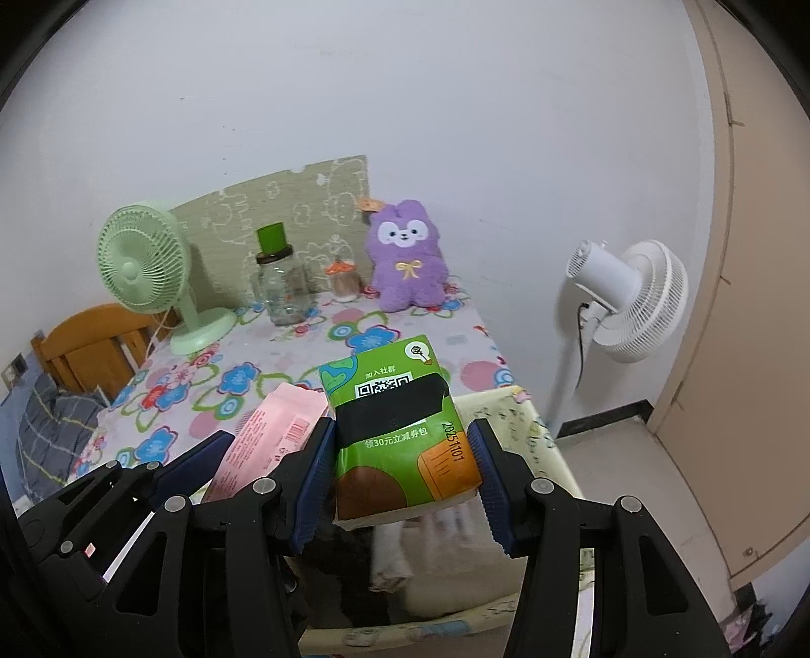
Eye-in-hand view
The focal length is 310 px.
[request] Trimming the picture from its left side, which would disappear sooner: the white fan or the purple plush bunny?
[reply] the purple plush bunny
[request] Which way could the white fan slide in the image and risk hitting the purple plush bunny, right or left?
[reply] left
